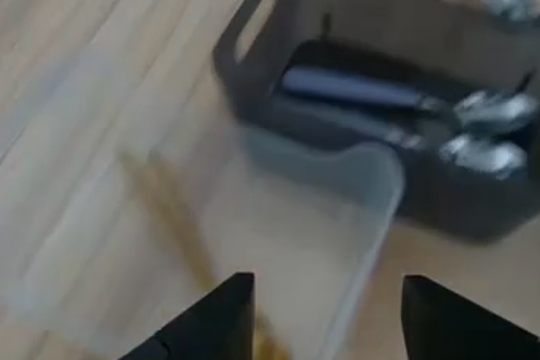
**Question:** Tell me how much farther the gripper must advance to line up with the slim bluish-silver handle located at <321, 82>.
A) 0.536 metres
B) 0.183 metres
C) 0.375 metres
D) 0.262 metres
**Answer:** D) 0.262 metres

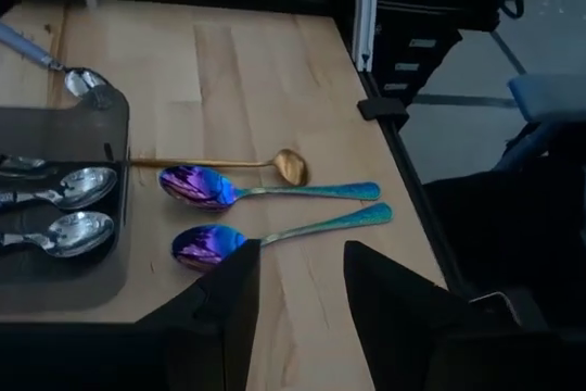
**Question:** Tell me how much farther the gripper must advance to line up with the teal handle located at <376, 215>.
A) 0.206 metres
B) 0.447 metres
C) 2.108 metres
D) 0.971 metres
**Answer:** A) 0.206 metres

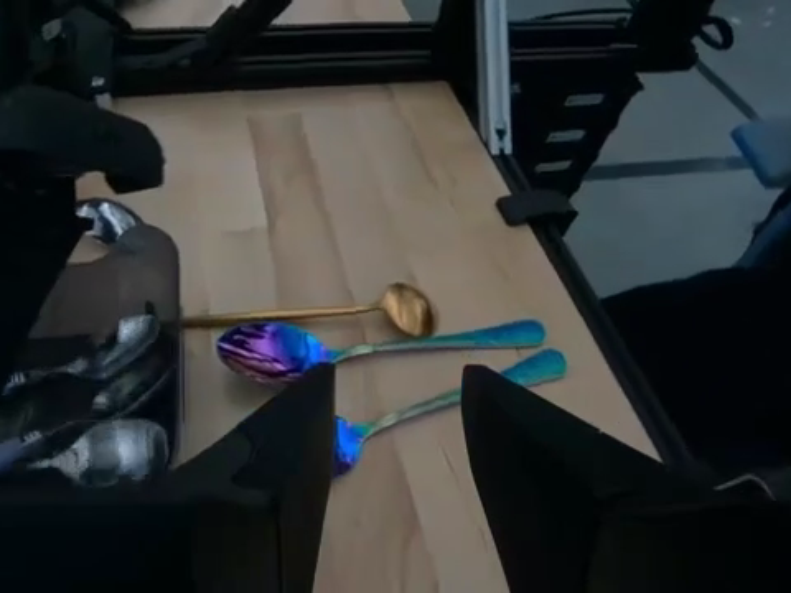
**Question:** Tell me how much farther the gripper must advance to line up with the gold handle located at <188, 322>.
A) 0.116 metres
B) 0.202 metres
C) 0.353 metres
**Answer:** B) 0.202 metres

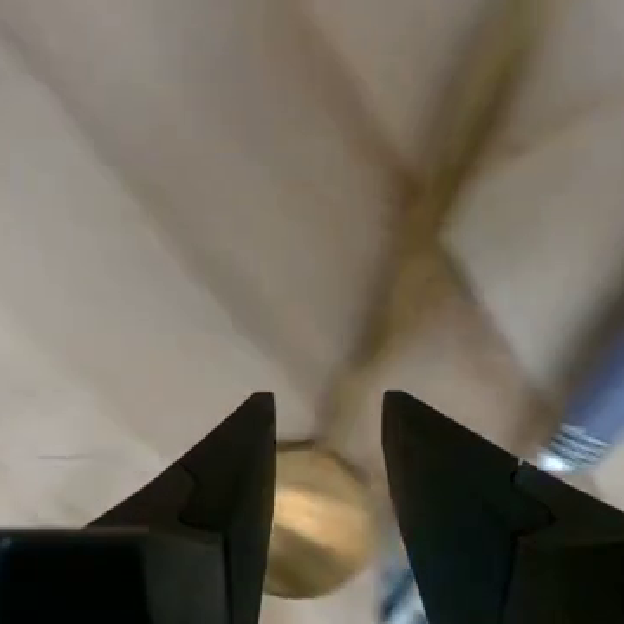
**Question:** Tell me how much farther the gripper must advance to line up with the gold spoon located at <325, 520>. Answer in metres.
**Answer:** 0.010 metres

